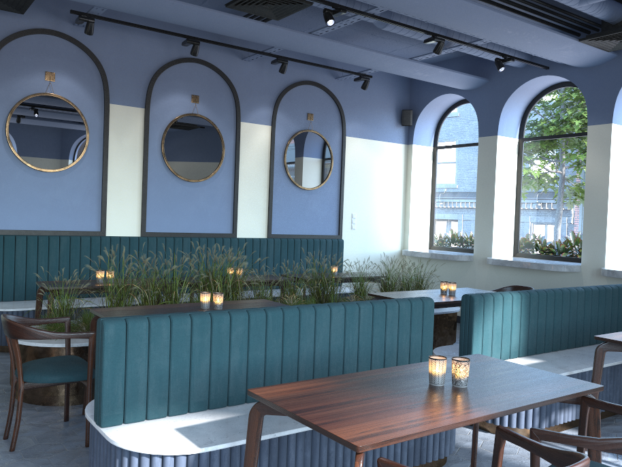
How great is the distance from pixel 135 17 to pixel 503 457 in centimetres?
606

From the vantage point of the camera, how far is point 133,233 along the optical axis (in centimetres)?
716

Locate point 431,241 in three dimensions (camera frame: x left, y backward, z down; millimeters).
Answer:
(-1972, -9939, 128)

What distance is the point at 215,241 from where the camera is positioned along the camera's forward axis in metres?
7.72

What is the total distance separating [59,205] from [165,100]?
5.83 ft

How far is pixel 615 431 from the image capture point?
438cm

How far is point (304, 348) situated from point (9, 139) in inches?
180

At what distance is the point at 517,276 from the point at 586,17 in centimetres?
328

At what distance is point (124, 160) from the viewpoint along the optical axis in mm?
7057

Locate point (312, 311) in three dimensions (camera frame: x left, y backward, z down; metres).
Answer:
(-0.01, -3.45, 0.45)

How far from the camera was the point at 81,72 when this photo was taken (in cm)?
672

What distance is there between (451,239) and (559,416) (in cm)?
554

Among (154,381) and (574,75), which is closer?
(154,381)

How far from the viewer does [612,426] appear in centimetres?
449

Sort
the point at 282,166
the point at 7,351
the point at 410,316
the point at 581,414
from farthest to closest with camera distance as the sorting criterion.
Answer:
the point at 282,166 > the point at 7,351 > the point at 410,316 > the point at 581,414

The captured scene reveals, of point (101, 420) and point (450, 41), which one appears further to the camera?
point (450, 41)

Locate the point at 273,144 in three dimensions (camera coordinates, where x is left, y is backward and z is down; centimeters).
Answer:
(51, -822, -121)

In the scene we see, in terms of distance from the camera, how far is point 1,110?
627cm

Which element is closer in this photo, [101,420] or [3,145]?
[101,420]

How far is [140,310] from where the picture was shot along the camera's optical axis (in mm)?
4248

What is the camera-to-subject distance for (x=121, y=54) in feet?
22.9

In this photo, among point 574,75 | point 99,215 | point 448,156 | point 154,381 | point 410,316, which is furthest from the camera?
point 448,156

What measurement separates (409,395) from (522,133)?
6967mm
